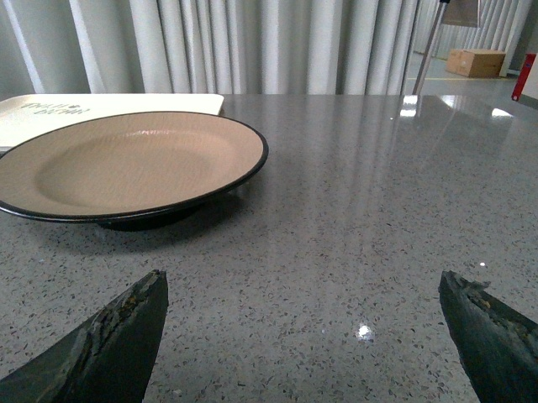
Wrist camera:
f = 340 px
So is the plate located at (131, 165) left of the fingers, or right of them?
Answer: Left, no doubt.
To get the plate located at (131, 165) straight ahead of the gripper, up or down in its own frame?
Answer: It's down.
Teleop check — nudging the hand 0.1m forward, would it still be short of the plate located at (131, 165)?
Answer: Yes.
